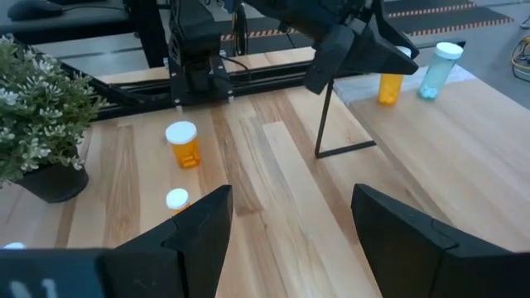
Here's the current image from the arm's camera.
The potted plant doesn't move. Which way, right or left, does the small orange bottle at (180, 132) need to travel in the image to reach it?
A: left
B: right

A

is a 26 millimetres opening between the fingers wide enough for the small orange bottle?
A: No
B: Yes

A

